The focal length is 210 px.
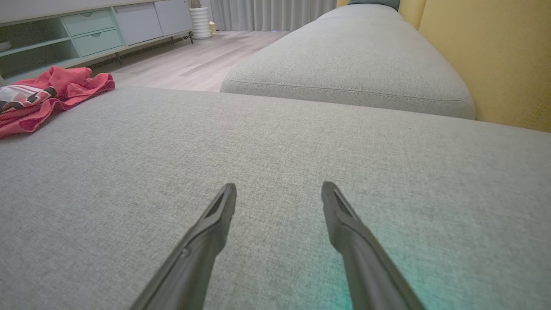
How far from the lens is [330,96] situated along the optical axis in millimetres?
426

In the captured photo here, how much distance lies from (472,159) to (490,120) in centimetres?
33.6

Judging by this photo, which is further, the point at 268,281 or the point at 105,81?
the point at 105,81

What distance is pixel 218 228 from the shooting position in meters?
0.081

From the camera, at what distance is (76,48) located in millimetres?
1603

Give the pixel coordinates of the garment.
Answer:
(47, 96)

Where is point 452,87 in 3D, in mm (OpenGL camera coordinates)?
(336, 161, -389)

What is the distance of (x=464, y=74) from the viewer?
47.9 centimetres

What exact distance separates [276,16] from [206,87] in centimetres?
251.8

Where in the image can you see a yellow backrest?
[494,56]

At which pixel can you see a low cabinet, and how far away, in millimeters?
(86, 29), 1630 millimeters

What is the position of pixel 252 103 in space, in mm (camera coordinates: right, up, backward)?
(-29, 86, -265)

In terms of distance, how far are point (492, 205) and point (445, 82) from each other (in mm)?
388

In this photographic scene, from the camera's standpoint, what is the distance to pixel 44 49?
153.2cm

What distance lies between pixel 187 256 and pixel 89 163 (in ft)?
0.582

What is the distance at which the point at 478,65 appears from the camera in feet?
1.423

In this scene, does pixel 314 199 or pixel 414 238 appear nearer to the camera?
pixel 414 238

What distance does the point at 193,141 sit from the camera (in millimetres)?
195

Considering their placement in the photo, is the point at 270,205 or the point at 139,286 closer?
the point at 139,286

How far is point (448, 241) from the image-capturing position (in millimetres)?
107
